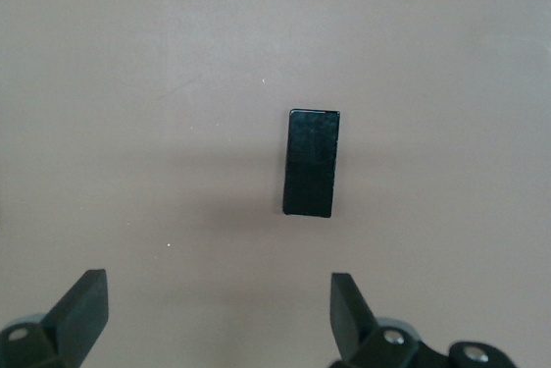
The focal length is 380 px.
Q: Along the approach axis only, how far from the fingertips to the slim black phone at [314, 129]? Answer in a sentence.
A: The approach depth from the fingertips to the slim black phone at [314, 129] is about 39.1 cm.
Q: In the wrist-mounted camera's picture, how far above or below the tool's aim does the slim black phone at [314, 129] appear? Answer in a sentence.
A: In the wrist view, the vertical jog that puts the tool tip in line with the slim black phone at [314, 129] is 3.5 cm up.
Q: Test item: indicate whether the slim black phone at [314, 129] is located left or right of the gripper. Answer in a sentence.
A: To center on the slim black phone at [314, 129], the arm must translate right.
